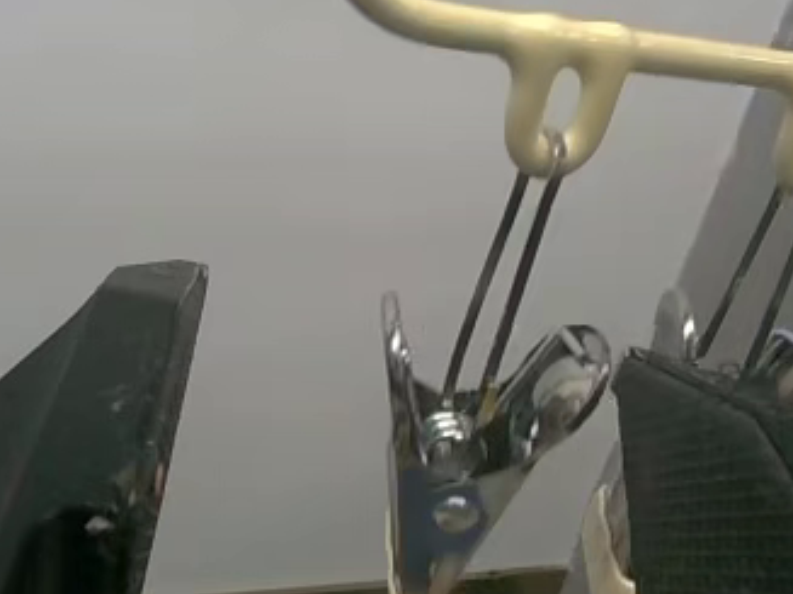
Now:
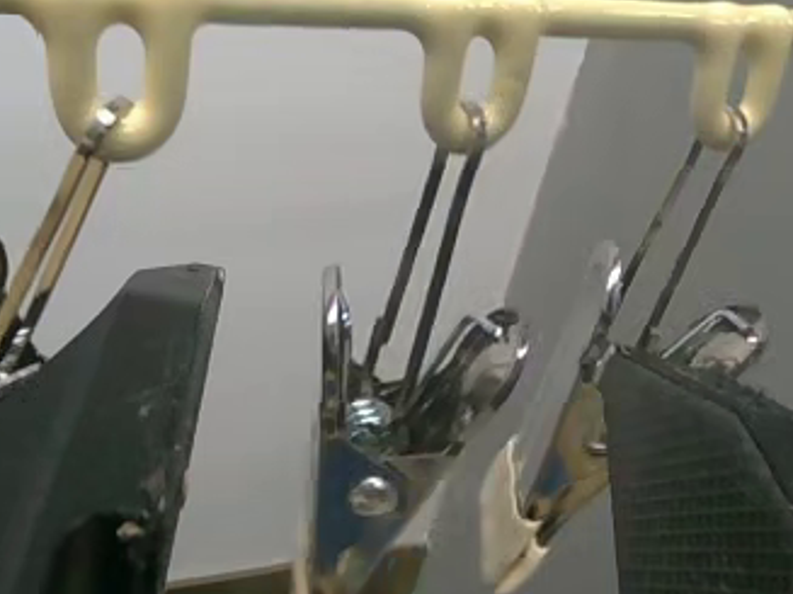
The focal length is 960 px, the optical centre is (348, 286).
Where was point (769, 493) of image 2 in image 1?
on the gripper
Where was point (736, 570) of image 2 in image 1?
on the gripper
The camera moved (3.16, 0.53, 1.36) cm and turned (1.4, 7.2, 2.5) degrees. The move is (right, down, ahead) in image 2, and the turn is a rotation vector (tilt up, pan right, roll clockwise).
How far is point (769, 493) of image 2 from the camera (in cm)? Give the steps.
Same point in image 1: it moves with the camera, so can't triangulate
Depth ≈ 7.3 cm
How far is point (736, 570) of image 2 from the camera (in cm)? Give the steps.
Same point in image 1: it moves with the camera, so can't triangulate
Depth ≈ 7.5 cm
